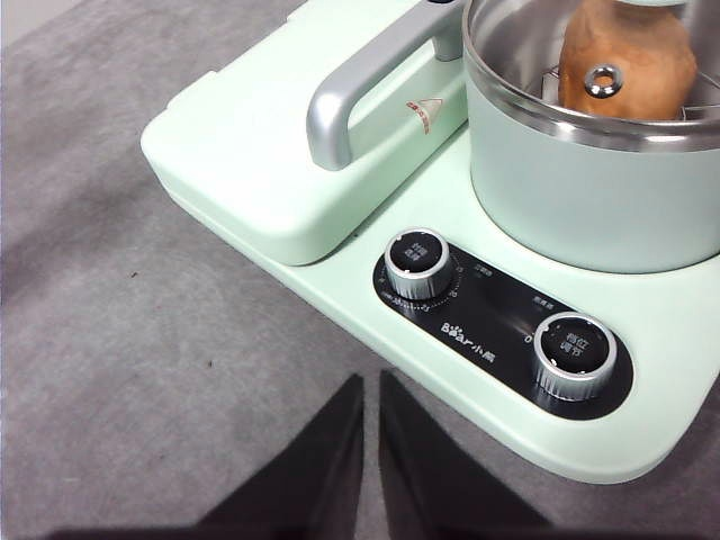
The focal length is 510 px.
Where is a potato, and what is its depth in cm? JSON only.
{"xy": [627, 57], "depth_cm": 21.9}
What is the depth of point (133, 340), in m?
0.353
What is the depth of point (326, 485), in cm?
7.5
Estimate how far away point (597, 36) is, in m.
0.232
